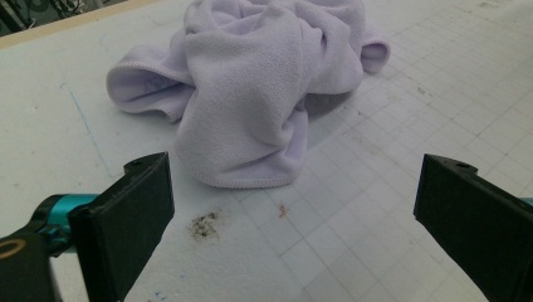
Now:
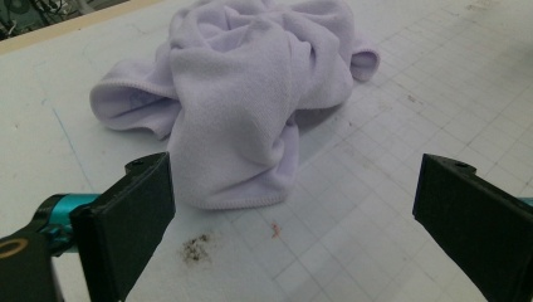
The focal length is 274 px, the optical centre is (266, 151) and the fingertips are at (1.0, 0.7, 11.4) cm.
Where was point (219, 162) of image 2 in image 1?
[230, 140]
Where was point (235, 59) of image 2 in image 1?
[249, 40]
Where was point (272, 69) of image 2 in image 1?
[284, 49]
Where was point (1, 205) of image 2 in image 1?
[21, 179]
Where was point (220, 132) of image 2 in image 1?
[232, 109]
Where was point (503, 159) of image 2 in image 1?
[513, 150]
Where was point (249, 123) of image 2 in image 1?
[260, 101]
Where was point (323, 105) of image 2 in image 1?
[333, 90]
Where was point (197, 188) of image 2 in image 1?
[208, 164]
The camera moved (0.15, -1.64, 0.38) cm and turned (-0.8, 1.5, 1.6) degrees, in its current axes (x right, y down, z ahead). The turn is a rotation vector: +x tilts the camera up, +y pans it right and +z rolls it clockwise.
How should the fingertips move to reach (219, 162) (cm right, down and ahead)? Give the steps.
Same point in image 1: (230, 140)
Lens distortion: small
Corrected for the turn = (230, 140) rotated by (0.8, -1.5, -1.6) degrees = (222, 137)
Disparity in y = 137 − 162 = -25 px
Pixels from centre = 137 − 151 = -14 px
Depth = (focal length × move down − pixels from centre × move ahead) / disparity = (274 × (-1.64) − (-14) × 0.38) / (-25) = (-449.36 − (-5.32)) / (-25) = -444.04 / (-25) = 17.8 cm
Right of the camera = (x − centre x) × depth / focal length = (219 − 266) × 17.8 / 274 = -3.1 cm
Down from the camera = (y − centre y) × depth / focal length = (162 − 151) × 17.8 / 274 = 0.7 cm
Offset = (right, down, depth) − fingertips = (-3.1, 0.7, 17.8) − (1.0, 0.7, 11.4) = (-4.1, 0.0, 6.4) cm
Would the fingertips close on that exact spot? no
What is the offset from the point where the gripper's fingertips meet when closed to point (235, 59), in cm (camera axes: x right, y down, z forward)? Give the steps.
Same point in image 1: (249, 40)
Lens distortion: small
Corrected for the turn = (249, 40) rotated by (0.8, -1.5, -1.6) degrees = (238, 36)
Disparity in y = 36 − 59 = -23 px
Pixels from centre = 36 − 151 = -115 px
Depth = (focal length × move down − pixels from centre × move ahead) / disparity = (274 × (-1.64) − (-115) × 0.38) / (-23) = (-449.36 − (-43.7)) / (-23) = -405.66 / (-23) = 17.6 cm
Right of the camera = (x − centre x) × depth / focal length = (235 − 266) × 17.6 / 274 = -2.0 cm
Down from the camera = (y − centre y) × depth / focal length = (59 − 151) × 17.6 / 274 = -5.9 cm
Offset = (right, down, depth) − fingertips = (-2.0, -5.9, 17.6) − (1.0, 0.7, 11.4) = (-3.0, -6.6, 6.2) cm
Would the fingertips close on that exact spot? no
